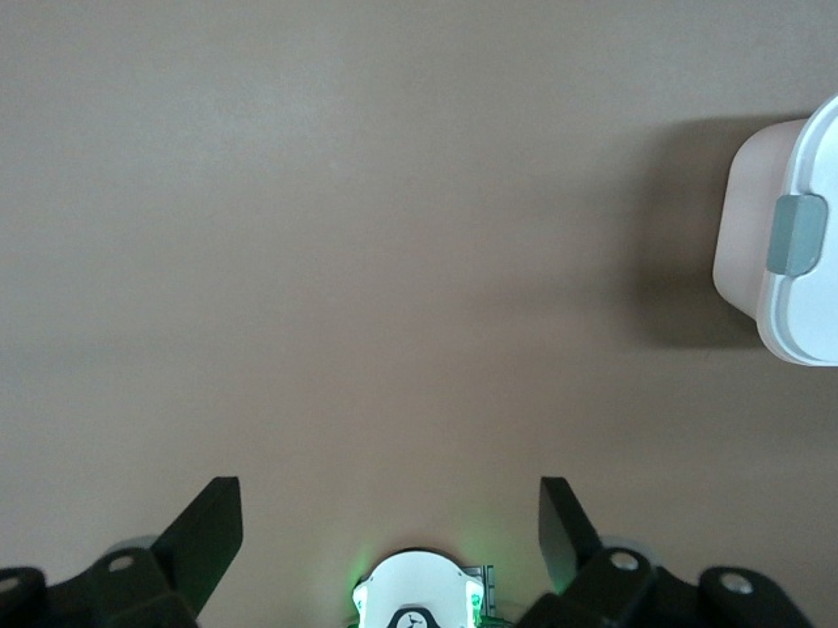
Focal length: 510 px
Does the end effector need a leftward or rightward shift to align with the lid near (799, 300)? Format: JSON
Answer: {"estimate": "right"}
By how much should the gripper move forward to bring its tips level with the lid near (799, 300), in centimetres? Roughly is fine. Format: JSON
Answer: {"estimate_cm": 27}
